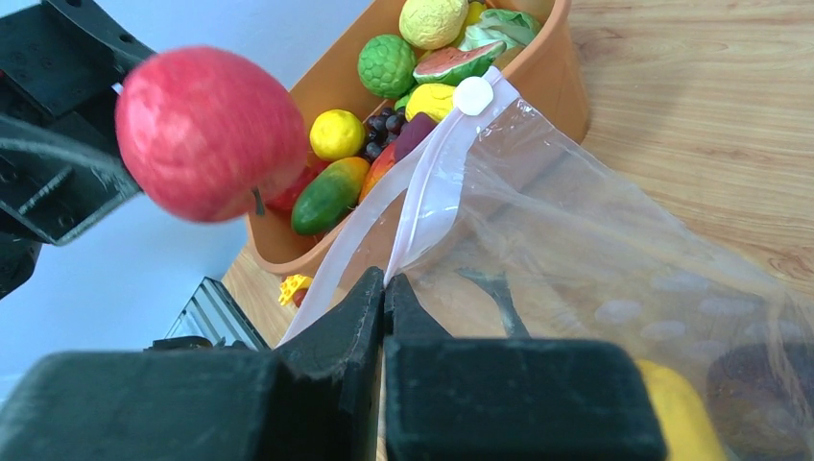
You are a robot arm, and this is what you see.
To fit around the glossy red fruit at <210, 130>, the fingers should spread 7 centimetres.
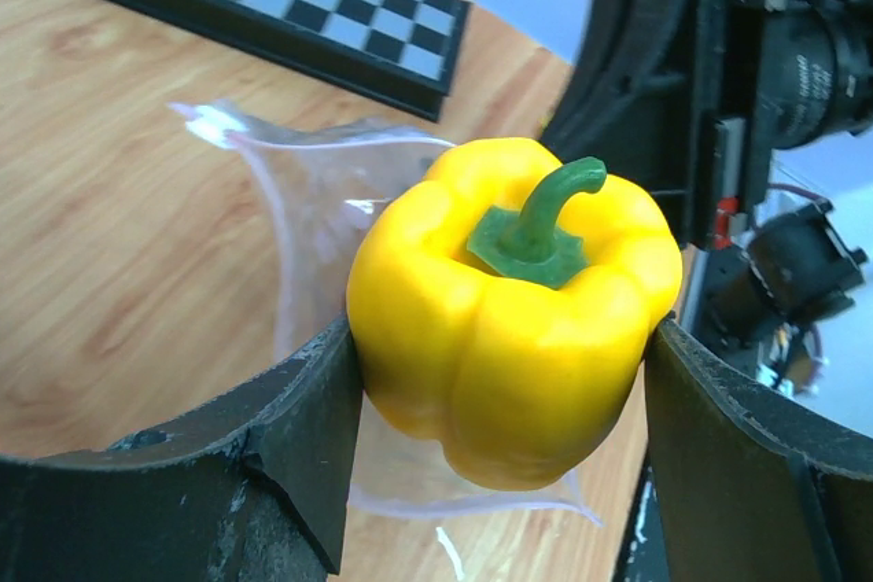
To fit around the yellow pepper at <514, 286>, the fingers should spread 6 centimetres.
